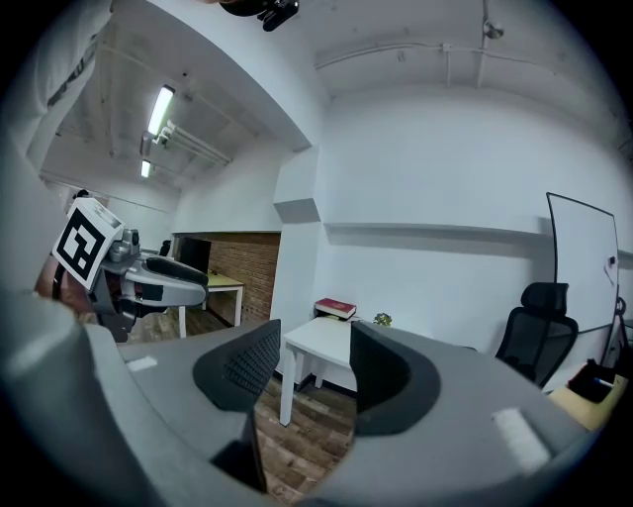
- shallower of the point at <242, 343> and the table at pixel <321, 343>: point at <242, 343>
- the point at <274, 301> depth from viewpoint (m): 1.22
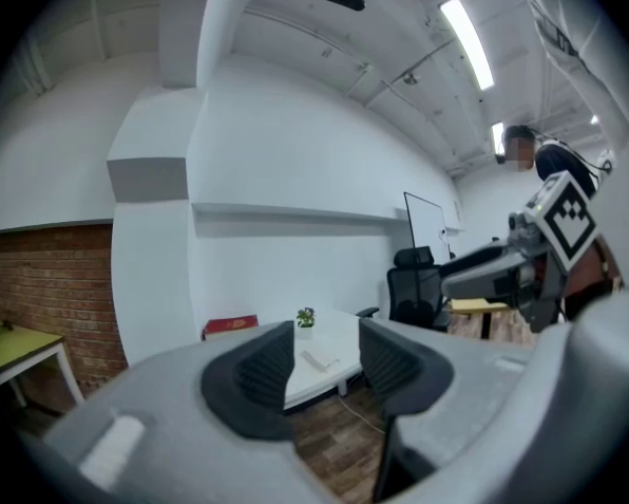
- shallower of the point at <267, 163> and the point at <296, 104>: point at <267, 163>
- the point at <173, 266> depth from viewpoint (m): 0.56
